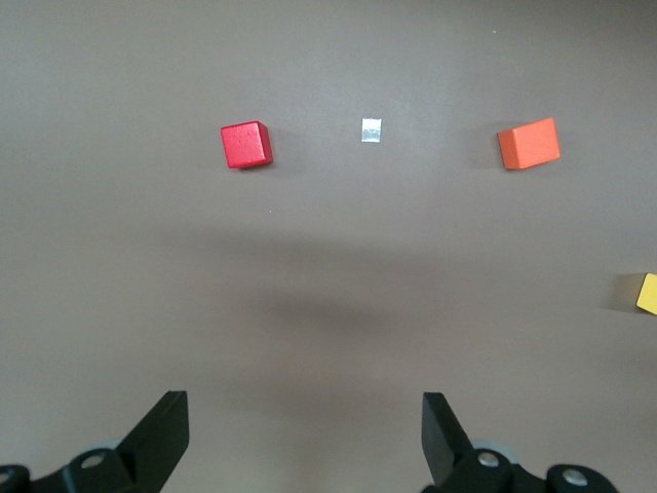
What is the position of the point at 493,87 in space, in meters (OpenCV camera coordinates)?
(0.206, -0.208, 0.505)

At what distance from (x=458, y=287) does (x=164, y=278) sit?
0.420m

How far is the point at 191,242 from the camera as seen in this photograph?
56.1cm

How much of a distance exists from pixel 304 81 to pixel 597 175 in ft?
1.333

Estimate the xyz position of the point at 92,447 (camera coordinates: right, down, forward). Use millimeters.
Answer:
(-385, 316, 635)

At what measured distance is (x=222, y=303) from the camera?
22.76 inches

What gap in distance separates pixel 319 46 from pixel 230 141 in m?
0.165

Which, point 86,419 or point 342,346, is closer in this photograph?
point 342,346

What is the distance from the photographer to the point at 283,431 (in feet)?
2.029

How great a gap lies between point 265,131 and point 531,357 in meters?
0.495

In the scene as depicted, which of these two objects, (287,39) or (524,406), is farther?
(524,406)

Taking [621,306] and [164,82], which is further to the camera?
[621,306]

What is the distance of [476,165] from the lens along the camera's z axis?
52.7 centimetres

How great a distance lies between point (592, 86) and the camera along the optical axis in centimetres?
50.0

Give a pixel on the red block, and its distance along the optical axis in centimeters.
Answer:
(247, 144), 48.9 centimeters

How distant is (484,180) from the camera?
0.530 meters

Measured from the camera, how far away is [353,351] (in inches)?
23.08

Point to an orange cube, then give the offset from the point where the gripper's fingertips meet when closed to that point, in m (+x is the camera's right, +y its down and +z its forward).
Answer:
[529,142], offset (0.250, -0.194, 0.315)

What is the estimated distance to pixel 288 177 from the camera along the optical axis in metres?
0.538
